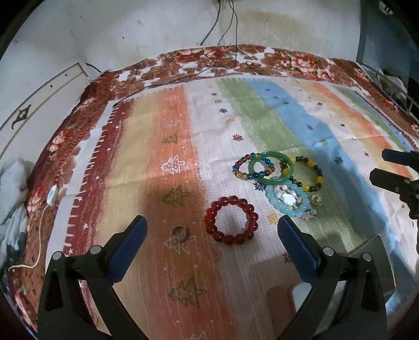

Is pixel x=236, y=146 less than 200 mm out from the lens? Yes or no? No.
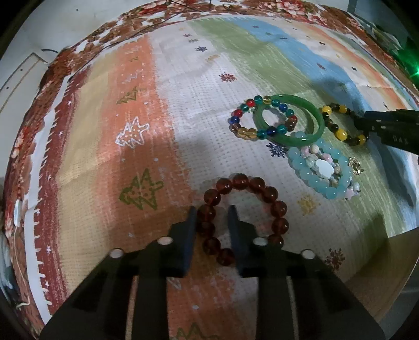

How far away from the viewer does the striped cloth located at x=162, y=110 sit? 167 mm.
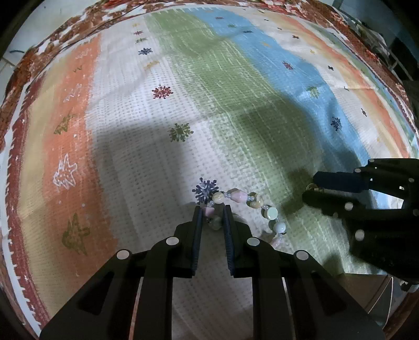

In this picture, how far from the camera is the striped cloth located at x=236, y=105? 157 mm.
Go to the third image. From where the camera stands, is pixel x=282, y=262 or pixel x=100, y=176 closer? Pixel x=282, y=262.
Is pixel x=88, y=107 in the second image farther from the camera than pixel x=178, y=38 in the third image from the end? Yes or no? No.
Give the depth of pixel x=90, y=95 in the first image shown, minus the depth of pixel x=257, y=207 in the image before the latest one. 464 mm.
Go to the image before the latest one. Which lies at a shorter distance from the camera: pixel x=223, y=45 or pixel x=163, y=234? Pixel x=163, y=234.
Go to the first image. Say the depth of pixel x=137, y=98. 494 mm.
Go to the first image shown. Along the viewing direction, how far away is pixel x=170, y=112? 400 mm.
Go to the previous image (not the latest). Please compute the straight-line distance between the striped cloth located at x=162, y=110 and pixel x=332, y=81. 273 mm.
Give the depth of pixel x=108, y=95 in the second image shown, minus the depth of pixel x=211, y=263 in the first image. 27 mm.
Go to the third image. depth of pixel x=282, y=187 133 mm.
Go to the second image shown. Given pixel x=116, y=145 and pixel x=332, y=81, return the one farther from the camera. Pixel x=332, y=81.
